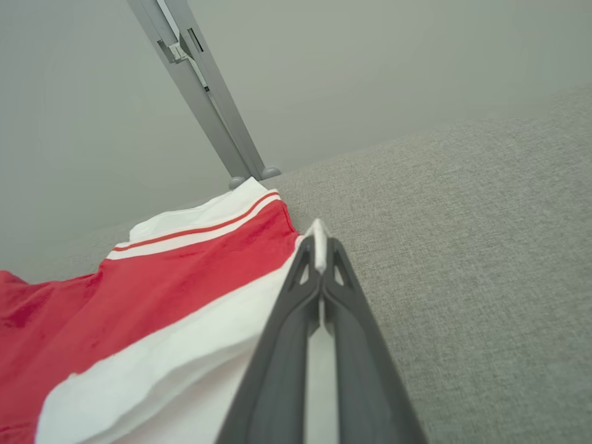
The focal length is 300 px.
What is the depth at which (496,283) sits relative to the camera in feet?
0.466

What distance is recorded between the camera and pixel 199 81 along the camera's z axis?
0.525m

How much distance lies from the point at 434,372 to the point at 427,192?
124 mm

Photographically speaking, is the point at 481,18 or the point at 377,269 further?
the point at 481,18

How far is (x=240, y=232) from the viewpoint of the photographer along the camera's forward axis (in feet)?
0.710

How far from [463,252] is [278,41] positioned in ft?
1.506

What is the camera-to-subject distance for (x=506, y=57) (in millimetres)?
474

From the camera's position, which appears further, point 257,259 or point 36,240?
point 36,240

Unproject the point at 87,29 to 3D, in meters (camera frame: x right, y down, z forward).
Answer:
(-0.332, -0.306, 0.481)

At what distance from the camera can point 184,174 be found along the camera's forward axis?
0.630 meters

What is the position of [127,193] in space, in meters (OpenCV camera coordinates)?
(-0.356, -0.061, 0.658)

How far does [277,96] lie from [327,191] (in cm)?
34.5

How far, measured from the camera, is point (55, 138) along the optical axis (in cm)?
58.7

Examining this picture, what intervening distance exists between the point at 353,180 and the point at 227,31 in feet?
1.246

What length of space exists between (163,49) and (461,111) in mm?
522

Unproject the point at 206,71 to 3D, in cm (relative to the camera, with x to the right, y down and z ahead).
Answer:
(-14.9, -25.2, 51.3)

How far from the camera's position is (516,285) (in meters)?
0.138

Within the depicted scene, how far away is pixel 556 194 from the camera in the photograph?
169 mm

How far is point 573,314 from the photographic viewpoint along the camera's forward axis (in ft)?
0.397

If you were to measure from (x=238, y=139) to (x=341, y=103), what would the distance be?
0.661 ft

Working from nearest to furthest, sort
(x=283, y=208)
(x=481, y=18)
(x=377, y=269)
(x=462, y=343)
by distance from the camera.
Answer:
(x=462, y=343) → (x=377, y=269) → (x=283, y=208) → (x=481, y=18)

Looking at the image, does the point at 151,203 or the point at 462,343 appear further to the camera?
the point at 151,203

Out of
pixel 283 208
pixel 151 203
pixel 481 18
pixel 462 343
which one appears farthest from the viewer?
pixel 151 203
